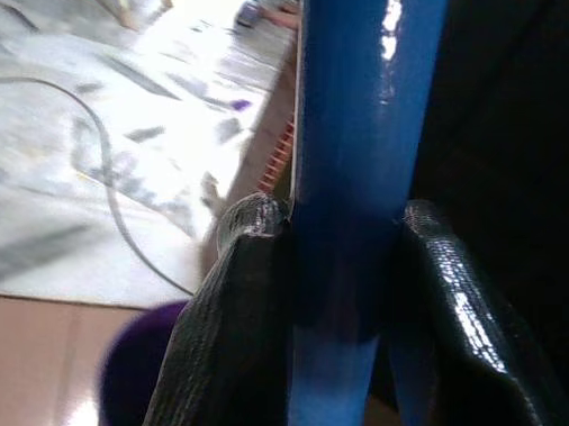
Operator: Which lies at the greater depth: the surface at (395, 129) or the surface at (78, 164)?
Robot: Probably the surface at (78, 164).
Operator: distance from camera to the blue broom handle at (366, 129)?
Robot: The camera is 70 millimetres from the blue broom handle at (366, 129).
Operator: For this image, determine the depth of the surface at (11, 268).
Robot: 971 millimetres, roughly.
Operator: Give me the depth of the surface at (318, 90).
Robot: The depth is 70 millimetres.
Operator: What depth does the camera see the surface at (26, 172) at?
Robot: I'd say 1175 millimetres.
Operator: How distant is the surface at (359, 142) from the blue broom handle at (366, 129)?
Robot: Approximately 2 millimetres.
Operator: how far behind the surface at (359, 142), depth-wise, is the surface at (307, 342)?
Robot: Roughly 23 millimetres farther from the camera.
Operator: dist the surface at (11, 268) to the surface at (78, 164)?
Robot: Roughly 386 millimetres.
